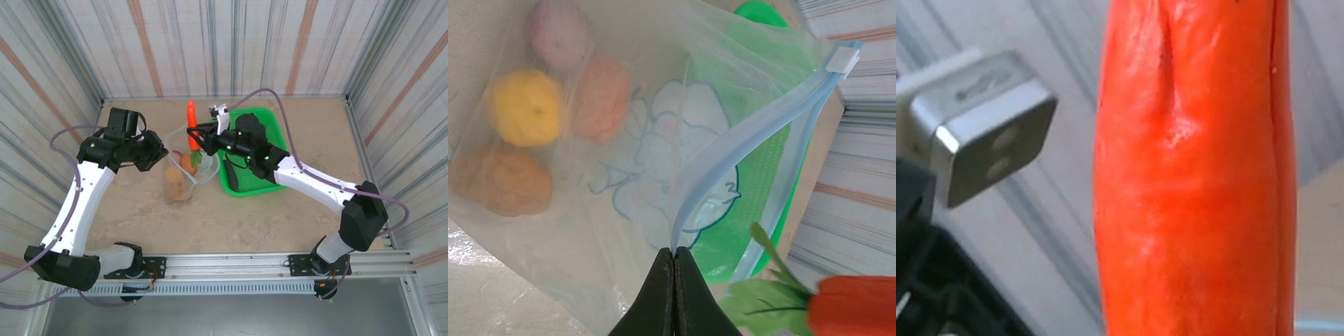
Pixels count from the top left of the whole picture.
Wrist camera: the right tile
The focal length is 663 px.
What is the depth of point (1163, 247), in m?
0.07
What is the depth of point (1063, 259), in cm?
66.4
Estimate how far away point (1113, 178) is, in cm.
7.4
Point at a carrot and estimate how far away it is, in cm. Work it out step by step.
Pixel: (1195, 135)
Edge pixels: (1094, 166), (1294, 166)
Size in the image = 1294 - 1094 = 200 px
Actual size ≈ 2.3 cm
Depth = focal length * actual size / size in the image = 663 * 2.3 / 200 = 7.6 cm
